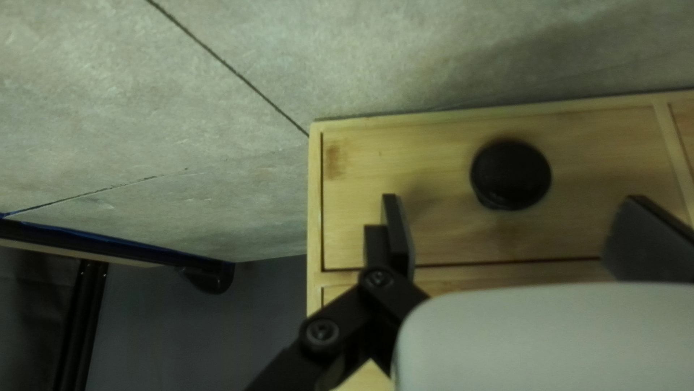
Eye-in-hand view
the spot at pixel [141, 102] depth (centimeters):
18.2
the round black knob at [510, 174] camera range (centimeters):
16.9
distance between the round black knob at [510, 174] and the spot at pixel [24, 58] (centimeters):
20.3
